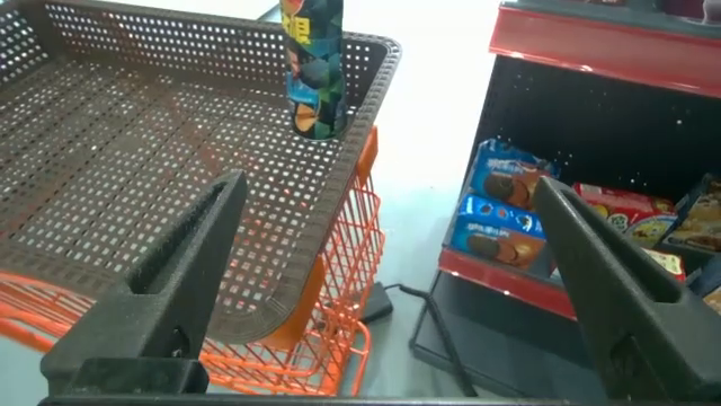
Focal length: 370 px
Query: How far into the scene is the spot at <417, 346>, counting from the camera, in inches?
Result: around 40.0in
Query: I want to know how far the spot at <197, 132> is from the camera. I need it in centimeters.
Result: around 41.9cm
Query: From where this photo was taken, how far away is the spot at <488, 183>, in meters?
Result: around 0.729m
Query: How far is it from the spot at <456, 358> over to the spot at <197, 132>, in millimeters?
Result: around 869mm
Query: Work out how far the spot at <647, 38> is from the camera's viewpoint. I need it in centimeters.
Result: around 30.9cm
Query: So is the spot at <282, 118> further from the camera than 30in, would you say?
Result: no
